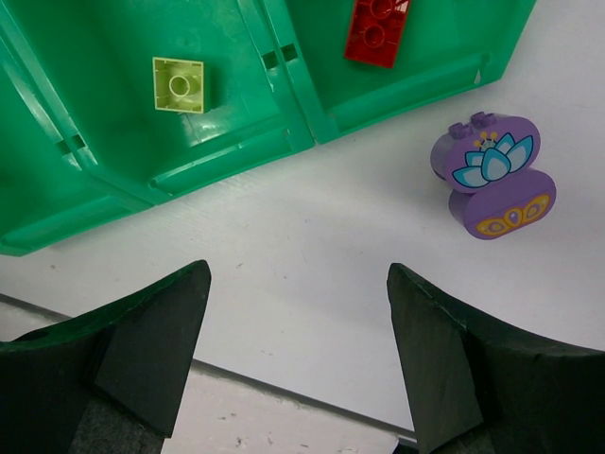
<question>If this photo were rotated 180 degrees, would the square yellow-green brick located at x=180, y=82 end up right of centre?</question>
<answer>yes</answer>
<question>A hand reaching in from which edge of the photo is less likely to knock the square yellow-green brick located at x=180, y=82, right or left?</question>
<answer>right</answer>
<question>If this image were displayed normally, would the part of the bright green plastic compartment tray located at x=91, y=156 show up on the left or right half?</question>
<answer>left</answer>
